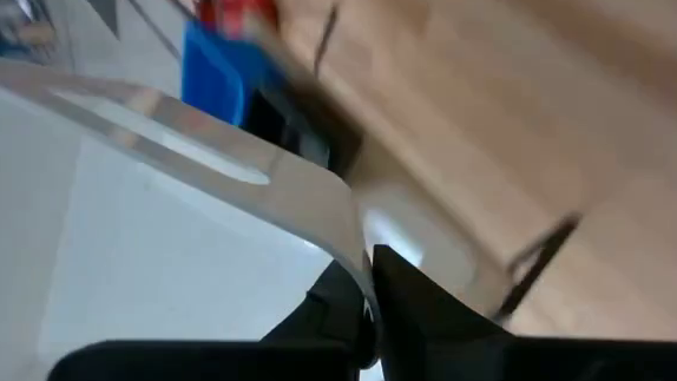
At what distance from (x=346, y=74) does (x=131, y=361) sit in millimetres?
558

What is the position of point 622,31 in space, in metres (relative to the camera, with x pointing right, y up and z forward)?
(0.243, 0.136, 0.328)

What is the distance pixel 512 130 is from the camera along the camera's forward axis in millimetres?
421

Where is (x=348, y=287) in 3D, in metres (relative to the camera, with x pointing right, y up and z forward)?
(0.002, -0.020, 0.077)

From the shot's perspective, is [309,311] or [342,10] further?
[342,10]

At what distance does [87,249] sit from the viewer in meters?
0.161

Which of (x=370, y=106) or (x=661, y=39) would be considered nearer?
(x=661, y=39)

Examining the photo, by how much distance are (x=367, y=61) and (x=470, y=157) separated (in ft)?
0.624

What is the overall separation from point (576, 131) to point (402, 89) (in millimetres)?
208

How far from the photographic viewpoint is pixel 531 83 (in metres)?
0.391

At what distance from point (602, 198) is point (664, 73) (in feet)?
0.405

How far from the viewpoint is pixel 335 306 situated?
0.069 metres

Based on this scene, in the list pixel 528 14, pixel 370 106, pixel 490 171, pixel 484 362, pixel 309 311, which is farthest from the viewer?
pixel 370 106

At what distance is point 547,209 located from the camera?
42.4 centimetres

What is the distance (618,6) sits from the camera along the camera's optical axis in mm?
324

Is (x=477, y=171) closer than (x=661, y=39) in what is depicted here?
No

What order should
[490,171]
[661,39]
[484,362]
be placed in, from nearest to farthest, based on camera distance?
1. [484,362]
2. [661,39]
3. [490,171]

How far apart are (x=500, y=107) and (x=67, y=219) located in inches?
16.00

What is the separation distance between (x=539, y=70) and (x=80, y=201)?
15.79 inches

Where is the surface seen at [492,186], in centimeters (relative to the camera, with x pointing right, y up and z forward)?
(18.5, 0.4, 46.1)

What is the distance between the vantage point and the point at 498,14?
0.390 m

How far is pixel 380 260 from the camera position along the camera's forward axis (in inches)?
3.65

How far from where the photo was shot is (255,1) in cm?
61.2
